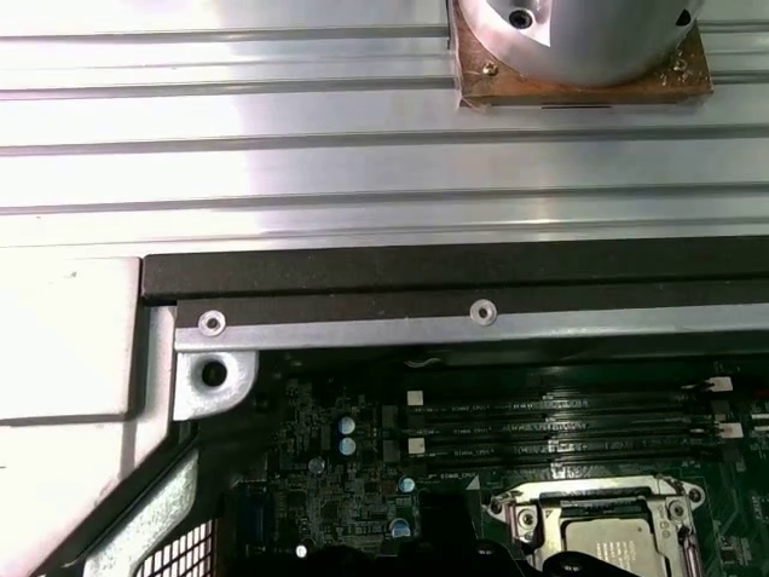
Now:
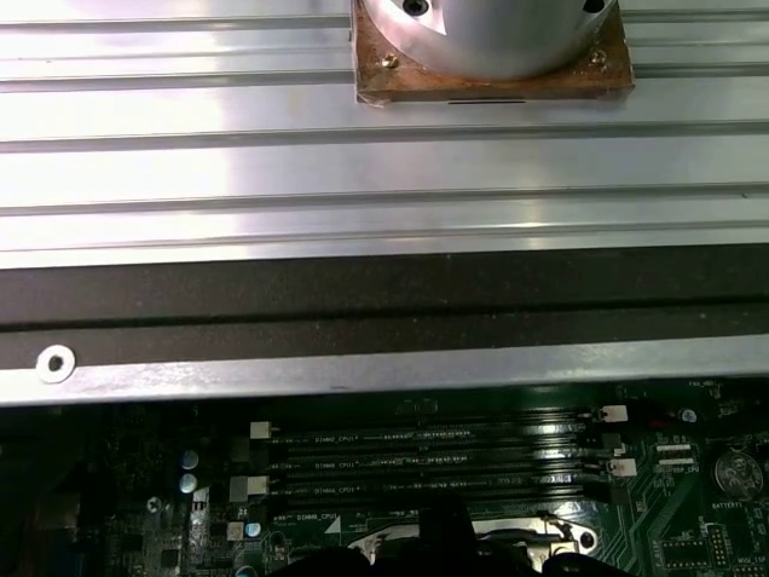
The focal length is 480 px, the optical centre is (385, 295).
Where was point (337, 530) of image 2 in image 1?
[477, 487]
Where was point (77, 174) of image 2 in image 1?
[208, 172]
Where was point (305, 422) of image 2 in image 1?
[442, 393]
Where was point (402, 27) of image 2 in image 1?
[504, 38]
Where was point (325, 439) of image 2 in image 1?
[461, 408]
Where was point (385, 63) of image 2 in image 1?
[485, 70]
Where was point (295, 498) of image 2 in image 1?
[438, 460]
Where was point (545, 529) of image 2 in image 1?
[658, 485]
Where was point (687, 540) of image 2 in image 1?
out of view
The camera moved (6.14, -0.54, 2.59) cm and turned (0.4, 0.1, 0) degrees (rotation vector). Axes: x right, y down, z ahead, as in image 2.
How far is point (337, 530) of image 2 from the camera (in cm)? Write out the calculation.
Same point in image 1: (477, 487)
Lens distortion: small
With the camera's turn undone = (477, 487) rotated by (-0.4, -0.1, 0) degrees = (476, 491)
Disparity in x = 476 - 337 = 139 px
Pixels from centre = 476 - 385 = 91 px
Depth = (focal length × move right - pixels from centre × move ahead) / disparity = (480 × 6.14 - 91 × 2.59) / 139 = (2947.2 - 235.69) / 139 = 2711.51 / 139 = 19.5 cm
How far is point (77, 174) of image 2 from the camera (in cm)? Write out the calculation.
Same point in image 1: (208, 172)
Lens distortion: small
With the camera's turn undone = (208, 172) rotated by (-0.4, -0.1, 0) degrees = (207, 175)
Disparity in x = 207 - 77 = 130 px
Pixels from centre = 207 - 385 = -178 px
Depth = (focal length × move right - pixels from centre × move ahead) / disparity = (480 × 6.14 - (-178) × 2.59) / 130 = (2947.2 - (-461.02)) / 130 = 3408.22 / 130 = 26.2 cm
